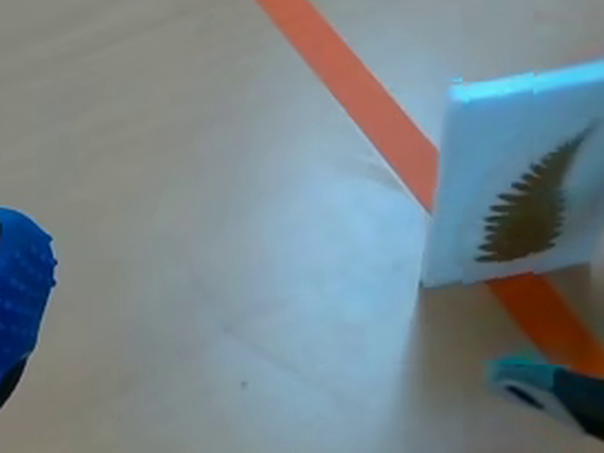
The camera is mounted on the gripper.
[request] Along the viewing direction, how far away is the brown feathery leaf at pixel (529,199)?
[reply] 262 mm
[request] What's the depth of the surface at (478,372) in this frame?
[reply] 291 mm
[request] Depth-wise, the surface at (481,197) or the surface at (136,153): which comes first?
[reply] the surface at (481,197)
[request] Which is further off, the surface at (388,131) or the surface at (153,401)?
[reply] the surface at (388,131)
